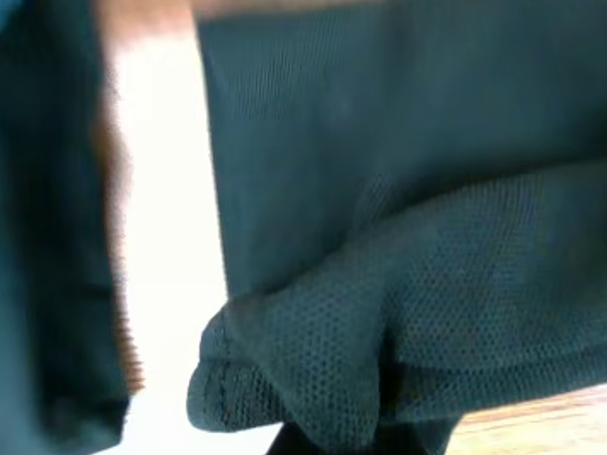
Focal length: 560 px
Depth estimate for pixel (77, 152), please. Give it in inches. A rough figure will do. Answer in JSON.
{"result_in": 6}
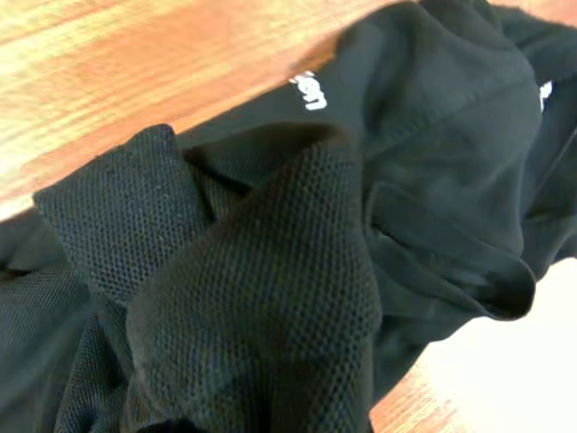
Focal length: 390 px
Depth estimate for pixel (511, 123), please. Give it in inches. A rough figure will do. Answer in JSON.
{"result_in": 8}
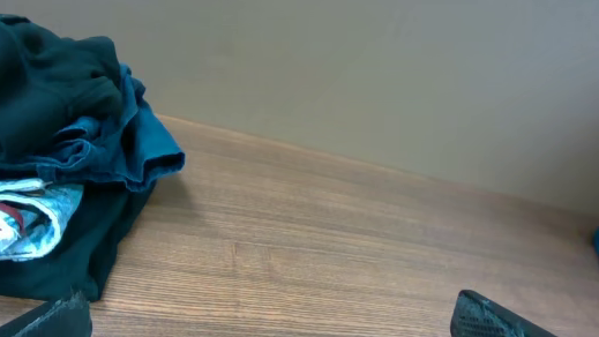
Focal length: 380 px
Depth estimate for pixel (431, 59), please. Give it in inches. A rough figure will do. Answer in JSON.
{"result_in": 24}
